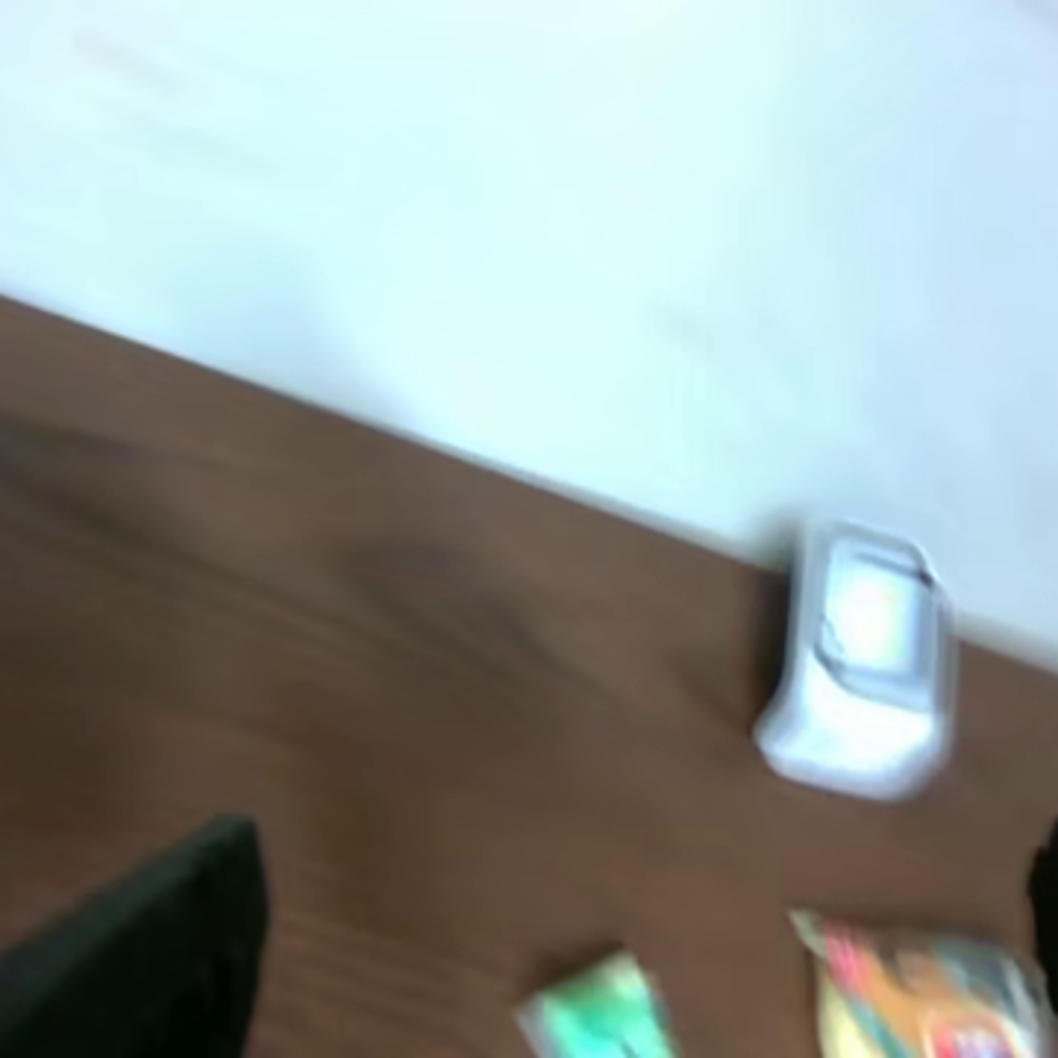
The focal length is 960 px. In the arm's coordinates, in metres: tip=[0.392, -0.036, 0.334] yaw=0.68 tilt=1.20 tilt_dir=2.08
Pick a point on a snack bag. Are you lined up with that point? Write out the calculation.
Snack bag: pixel (927, 997)
Where the gripper would land, going straight down: below the image
Error right in the image ~ 0.254 m
Error up in the image ~ 0.080 m
Image right, in the arm's axes = (cos(yaw), sin(yaw)) = (cos(0.68), sin(0.68)) = (0.778, 0.629)
Image up, in the arm's axes = (-sin(yaw), cos(yaw)) = (-0.629, 0.778)
Move = error right * image right + error up * image up = 0.254 * (0.778, 0.629) + 0.080 * (-0.629, 0.778) = (0.147, 0.222) m
Target = tip + move = (0.392, -0.036) + (0.147, 0.222) = (0.539, 0.186) m
Length of the move = sqrt(0.147**2 + 0.222**2) = 0.266 m
Lined up (within 0.02 m)? 0.266 >= 0.02, so no
